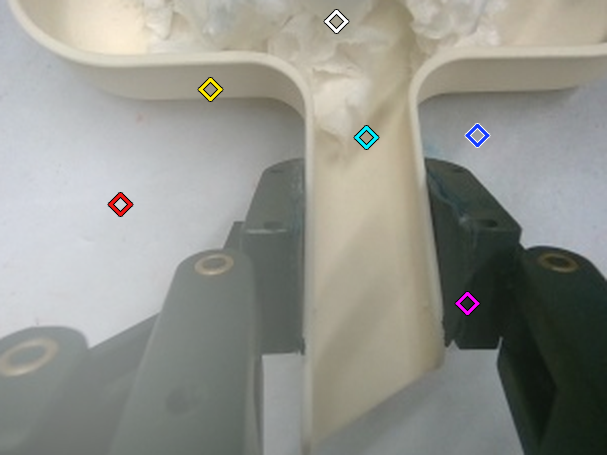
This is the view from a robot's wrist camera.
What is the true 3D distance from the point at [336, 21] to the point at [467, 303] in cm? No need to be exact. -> 7 cm
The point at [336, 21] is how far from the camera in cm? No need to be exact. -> 10 cm
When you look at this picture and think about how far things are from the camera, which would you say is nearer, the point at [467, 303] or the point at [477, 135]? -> The point at [467, 303]
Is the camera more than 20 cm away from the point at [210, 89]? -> No
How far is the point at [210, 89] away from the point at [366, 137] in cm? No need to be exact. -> 4 cm
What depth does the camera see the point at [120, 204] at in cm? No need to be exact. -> 13 cm
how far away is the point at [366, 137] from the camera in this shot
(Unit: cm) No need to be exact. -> 11 cm
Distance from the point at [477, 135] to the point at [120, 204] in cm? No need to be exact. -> 10 cm
